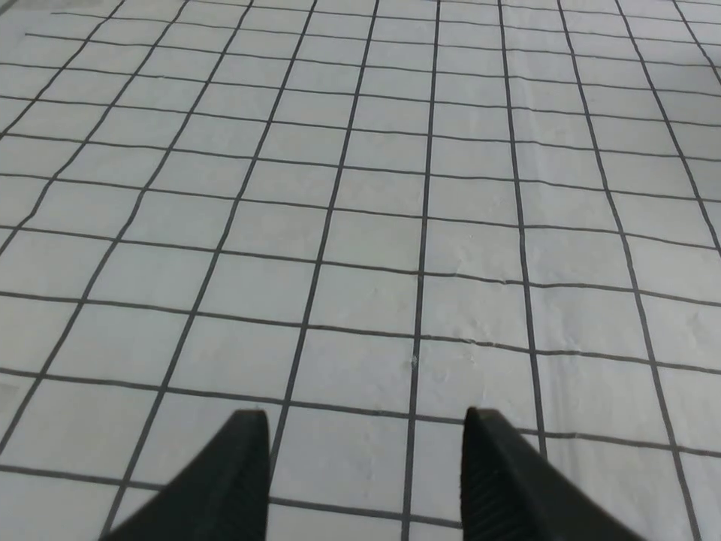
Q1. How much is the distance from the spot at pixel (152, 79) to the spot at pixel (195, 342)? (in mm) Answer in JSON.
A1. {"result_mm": 220}

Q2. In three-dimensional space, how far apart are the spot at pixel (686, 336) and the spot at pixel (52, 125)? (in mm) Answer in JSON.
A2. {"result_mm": 327}

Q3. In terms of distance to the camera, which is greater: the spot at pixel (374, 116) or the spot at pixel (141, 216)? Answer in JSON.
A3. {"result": "spot at pixel (374, 116)"}

